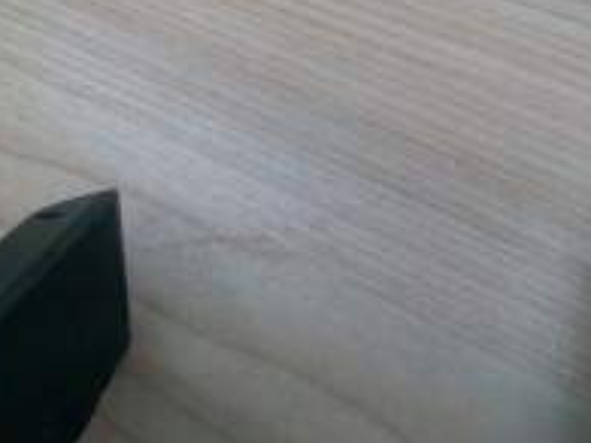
* **pixel (107, 65) depth (from camera) (inches):** 5.0
* **estimated depth of pixel (240, 271) (inches):** 4.2
* **closer: pixel (456, 198) or pixel (46, 286):** pixel (46, 286)
* **pixel (486, 226) z-depth (inches):** 4.3
* **sensor-to-pixel (462, 74) distance (inches):** 4.8
* **depth to pixel (468, 128) (inches):** 4.6
